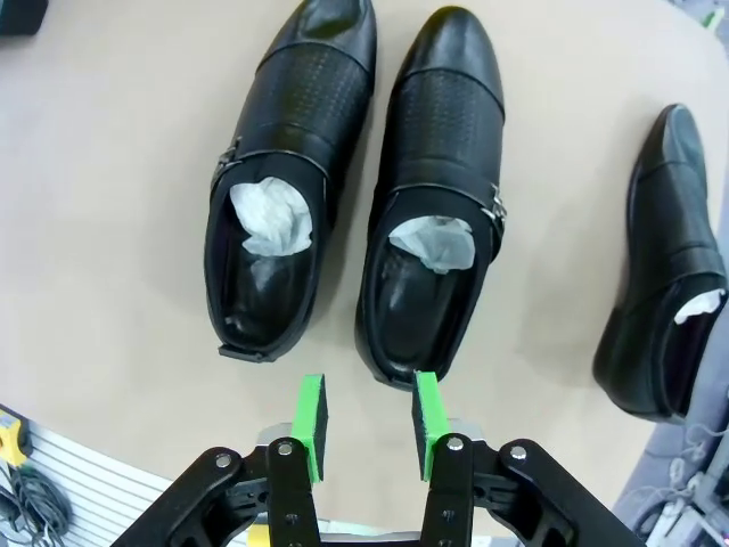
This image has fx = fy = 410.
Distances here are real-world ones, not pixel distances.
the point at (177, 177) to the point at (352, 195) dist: 142mm
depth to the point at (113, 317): 321mm
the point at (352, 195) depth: 307mm
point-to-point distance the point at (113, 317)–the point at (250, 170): 214mm
